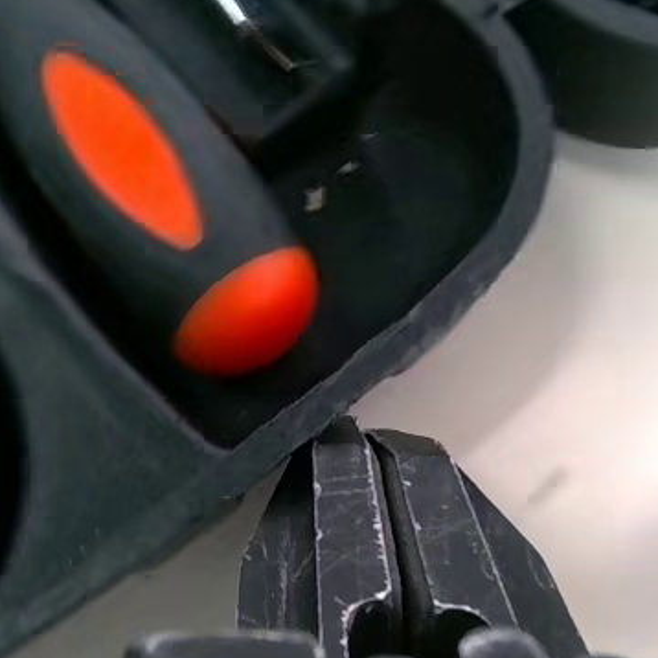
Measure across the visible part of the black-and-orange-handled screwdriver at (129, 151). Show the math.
True size: about 2.5 cm
Opposite edges: (53, 205), (198, 103)
Size in pixels = sqrt((198 - 53)^2 + (205 - 103)^2) = 177 px
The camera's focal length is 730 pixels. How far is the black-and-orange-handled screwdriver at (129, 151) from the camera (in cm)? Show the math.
Distance = focal length * true size / size in pixels = 730 * 2.5 / 177 = 10.3 cm
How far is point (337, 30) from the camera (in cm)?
11.6
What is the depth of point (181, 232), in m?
0.10
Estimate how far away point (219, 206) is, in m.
0.10
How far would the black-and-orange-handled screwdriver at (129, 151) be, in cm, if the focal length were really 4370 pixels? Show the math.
Distance = focal length * true size / size in pixels = 4370 * 2.5 / 177 = 61.7 cm
